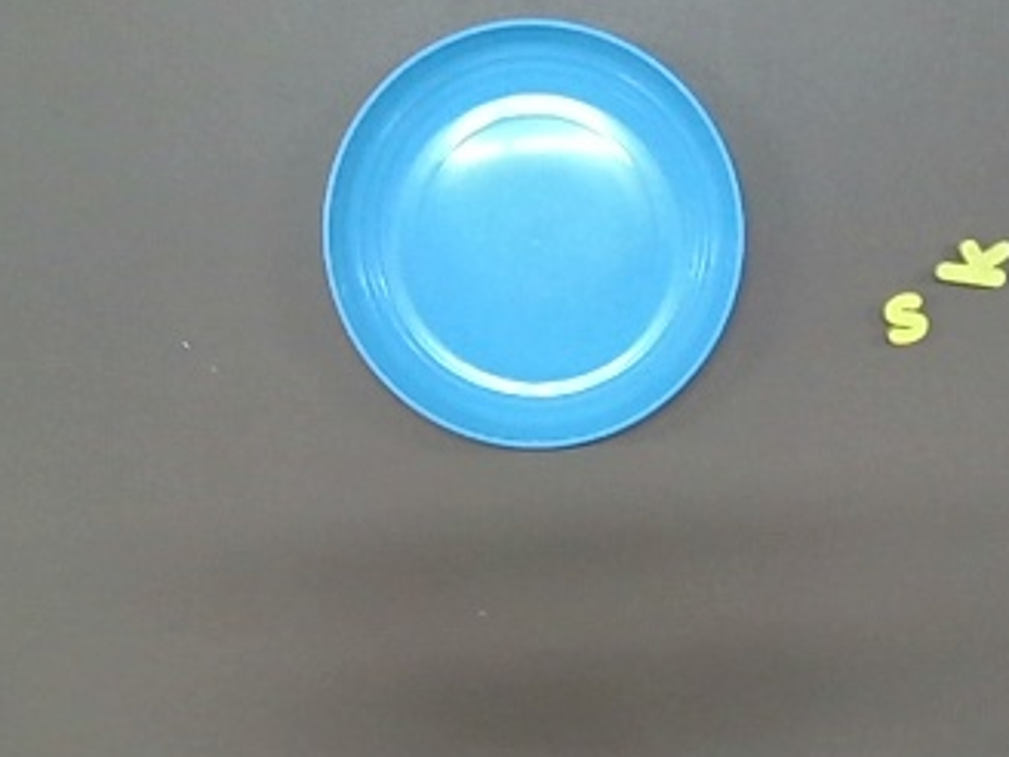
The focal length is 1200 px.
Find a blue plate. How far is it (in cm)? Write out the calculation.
Position in the image: (533, 210)
Edges: (535, 20), (535, 447)
Size in pixels = 447 - 20 = 427 px
Physical size ≈ 19.8 cm
Depth = focal length · physical size / size in pixels = 1200 · 19.8 / 427 = 55.6 cm
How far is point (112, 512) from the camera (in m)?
0.618
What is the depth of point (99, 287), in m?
0.592
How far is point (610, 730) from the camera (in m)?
0.638
